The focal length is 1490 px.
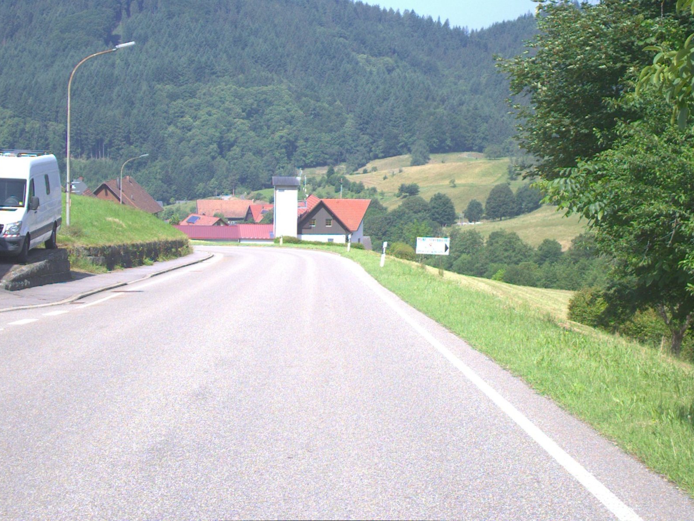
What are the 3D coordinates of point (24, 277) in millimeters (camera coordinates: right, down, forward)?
(-7239, 372, 33201)

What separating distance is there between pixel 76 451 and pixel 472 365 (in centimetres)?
726

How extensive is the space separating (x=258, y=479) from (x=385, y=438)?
198 cm

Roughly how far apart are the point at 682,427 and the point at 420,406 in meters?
2.58

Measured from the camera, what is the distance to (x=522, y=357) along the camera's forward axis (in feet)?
56.1

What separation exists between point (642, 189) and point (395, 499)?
14021 mm

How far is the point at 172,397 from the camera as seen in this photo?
1304 centimetres

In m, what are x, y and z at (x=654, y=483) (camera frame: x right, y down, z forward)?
(1.86, 1.34, 9.04)

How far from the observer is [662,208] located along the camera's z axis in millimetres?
20674

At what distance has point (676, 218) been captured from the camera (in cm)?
2083

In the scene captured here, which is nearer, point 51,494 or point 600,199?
point 51,494

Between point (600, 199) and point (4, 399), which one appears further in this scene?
point (600, 199)

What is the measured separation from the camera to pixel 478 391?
14.0 m

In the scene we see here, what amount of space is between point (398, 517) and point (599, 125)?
16704 mm

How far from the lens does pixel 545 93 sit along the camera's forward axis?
26505 mm

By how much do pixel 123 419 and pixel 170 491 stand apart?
3071mm

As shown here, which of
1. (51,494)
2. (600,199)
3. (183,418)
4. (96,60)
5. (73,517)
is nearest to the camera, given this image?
(73,517)

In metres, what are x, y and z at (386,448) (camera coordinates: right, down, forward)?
(0.27, 1.29, 10.26)

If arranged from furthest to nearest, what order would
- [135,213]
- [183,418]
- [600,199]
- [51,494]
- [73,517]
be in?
[135,213], [600,199], [183,418], [51,494], [73,517]

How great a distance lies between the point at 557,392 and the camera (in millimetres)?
13824

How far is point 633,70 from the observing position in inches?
968

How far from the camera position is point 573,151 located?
24678mm
